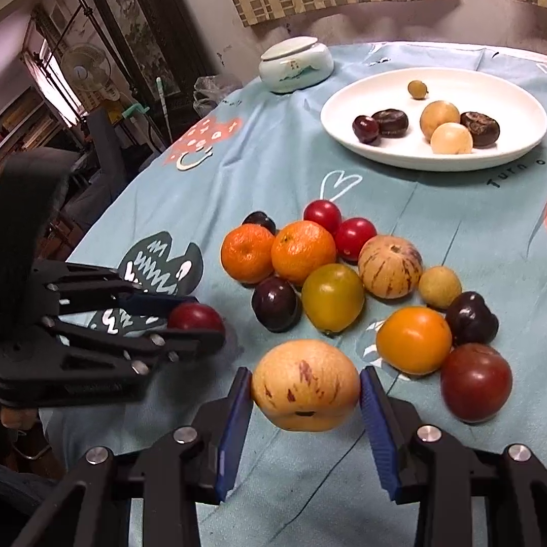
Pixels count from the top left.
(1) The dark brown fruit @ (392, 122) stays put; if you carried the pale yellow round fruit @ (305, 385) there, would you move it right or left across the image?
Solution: right
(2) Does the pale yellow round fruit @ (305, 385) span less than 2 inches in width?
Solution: Yes.
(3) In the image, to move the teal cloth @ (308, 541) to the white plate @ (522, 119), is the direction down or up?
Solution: up
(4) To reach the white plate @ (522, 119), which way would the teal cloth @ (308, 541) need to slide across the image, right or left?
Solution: right
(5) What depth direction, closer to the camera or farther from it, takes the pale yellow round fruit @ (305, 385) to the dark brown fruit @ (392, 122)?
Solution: farther
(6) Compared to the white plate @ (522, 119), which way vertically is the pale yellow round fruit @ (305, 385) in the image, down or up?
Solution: down
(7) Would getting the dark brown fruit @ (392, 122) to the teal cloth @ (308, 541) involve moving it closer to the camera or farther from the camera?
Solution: closer
